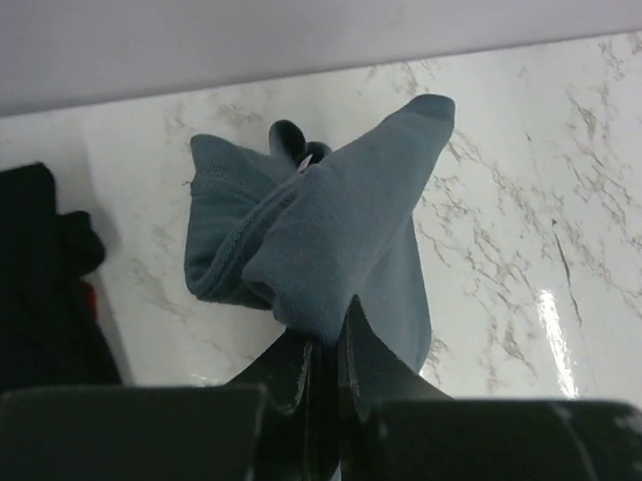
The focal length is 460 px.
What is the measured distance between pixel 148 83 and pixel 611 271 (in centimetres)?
44.3

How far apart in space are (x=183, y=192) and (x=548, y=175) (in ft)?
1.084

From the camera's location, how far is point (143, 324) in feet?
1.176

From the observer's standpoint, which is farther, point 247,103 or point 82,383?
point 247,103

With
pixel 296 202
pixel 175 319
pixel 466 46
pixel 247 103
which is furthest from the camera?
pixel 466 46

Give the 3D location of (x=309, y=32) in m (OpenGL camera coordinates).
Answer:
(-0.009, 0.159, -0.349)

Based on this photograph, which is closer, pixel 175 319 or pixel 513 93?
pixel 175 319

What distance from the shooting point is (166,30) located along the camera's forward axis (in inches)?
12.24

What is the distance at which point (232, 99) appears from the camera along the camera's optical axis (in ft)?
1.286

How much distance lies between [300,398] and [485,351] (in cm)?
36.1

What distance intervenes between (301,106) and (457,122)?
14.4 centimetres

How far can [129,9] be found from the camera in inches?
11.20

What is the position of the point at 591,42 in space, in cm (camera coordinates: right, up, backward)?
(27.3, 20.0, -44.9)

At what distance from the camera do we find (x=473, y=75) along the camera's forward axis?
0.426 metres

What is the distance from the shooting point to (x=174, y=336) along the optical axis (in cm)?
36.0

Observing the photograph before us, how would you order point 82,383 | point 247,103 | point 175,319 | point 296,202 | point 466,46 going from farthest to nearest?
point 466,46 > point 247,103 > point 175,319 > point 82,383 > point 296,202

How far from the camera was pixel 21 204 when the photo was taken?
29.9 centimetres

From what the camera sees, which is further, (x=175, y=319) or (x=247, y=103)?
(x=247, y=103)

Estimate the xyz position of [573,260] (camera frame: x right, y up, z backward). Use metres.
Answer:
(0.235, -0.018, -0.414)

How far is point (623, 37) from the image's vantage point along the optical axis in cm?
45.5

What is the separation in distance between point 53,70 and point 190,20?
0.108 metres

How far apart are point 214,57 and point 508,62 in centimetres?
27.5

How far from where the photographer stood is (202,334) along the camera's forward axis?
363 millimetres
